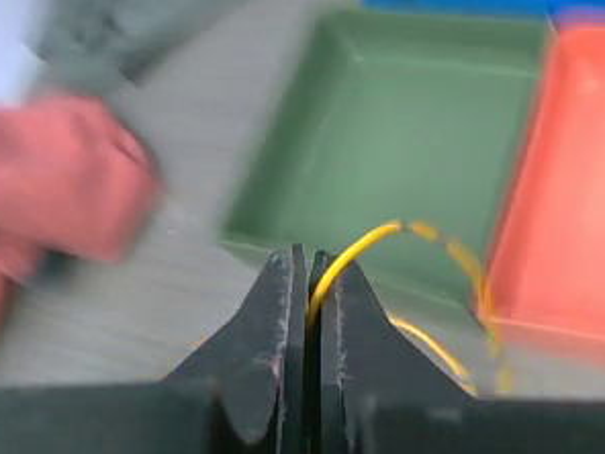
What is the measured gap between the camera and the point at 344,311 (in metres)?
0.11

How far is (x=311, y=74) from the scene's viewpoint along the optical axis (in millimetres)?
594

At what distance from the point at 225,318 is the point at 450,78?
0.783ft

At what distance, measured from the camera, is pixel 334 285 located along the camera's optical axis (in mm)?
125

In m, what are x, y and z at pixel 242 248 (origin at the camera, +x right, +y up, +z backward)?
(-0.039, -0.014, -0.529)

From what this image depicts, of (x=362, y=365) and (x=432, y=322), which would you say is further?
(x=432, y=322)

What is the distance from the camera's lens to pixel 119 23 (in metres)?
0.74

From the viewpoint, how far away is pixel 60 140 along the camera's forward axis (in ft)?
2.17

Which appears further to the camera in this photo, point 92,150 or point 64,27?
point 64,27

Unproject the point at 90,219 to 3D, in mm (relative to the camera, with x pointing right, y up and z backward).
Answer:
(-164, 6, -631)

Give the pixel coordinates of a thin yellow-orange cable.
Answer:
(356, 246)

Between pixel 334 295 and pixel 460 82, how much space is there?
1.581 feet

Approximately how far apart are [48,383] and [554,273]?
1.283ft

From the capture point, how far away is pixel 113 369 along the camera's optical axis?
24.04 inches

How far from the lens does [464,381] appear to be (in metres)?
0.49

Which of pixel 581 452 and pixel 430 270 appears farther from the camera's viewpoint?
pixel 430 270

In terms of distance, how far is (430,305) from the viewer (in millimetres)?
471

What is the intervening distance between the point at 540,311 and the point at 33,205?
0.38m
